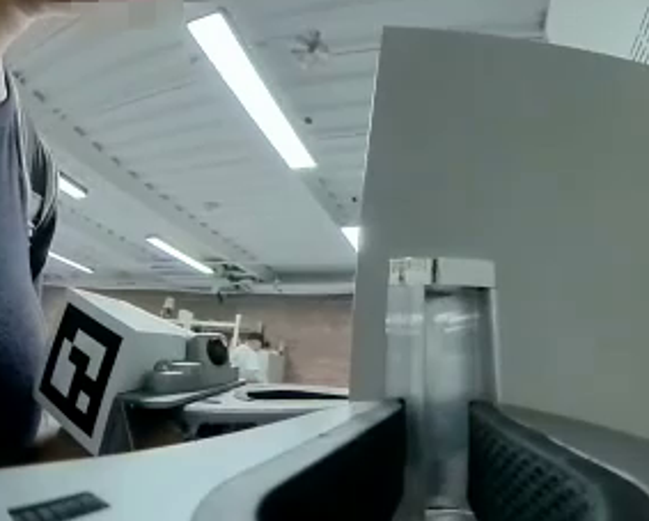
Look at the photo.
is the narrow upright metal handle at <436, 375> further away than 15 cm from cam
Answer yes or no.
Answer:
No
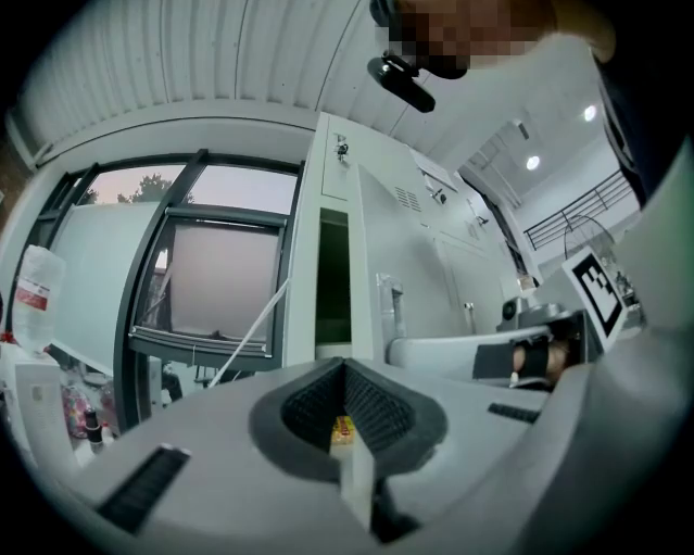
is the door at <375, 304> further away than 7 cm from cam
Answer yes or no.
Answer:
Yes
